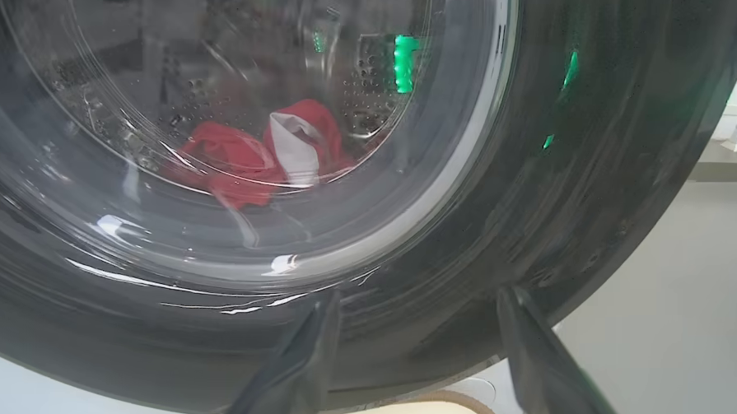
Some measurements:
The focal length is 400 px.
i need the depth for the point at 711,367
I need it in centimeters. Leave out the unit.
60.1

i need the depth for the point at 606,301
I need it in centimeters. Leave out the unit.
75.9

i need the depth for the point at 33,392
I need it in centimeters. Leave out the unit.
35.4

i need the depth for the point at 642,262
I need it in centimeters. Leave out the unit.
89.0

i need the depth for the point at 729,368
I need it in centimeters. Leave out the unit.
59.6

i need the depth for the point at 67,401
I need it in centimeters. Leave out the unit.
36.4

